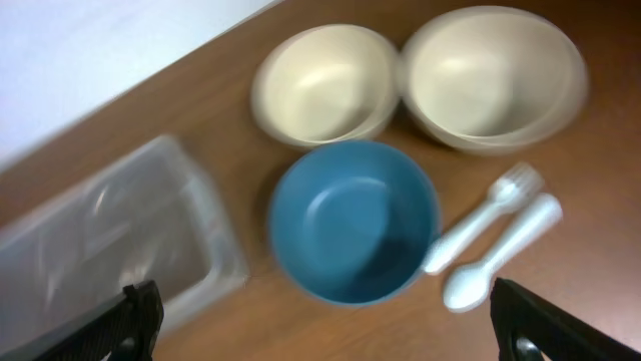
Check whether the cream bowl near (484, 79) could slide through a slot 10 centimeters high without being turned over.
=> Yes
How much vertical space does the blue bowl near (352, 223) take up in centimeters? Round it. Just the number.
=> 6
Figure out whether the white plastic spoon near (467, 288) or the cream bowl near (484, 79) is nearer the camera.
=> white plastic spoon
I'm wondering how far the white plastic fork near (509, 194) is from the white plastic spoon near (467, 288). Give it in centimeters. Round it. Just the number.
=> 11
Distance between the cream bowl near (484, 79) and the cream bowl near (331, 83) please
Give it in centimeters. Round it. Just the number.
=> 20
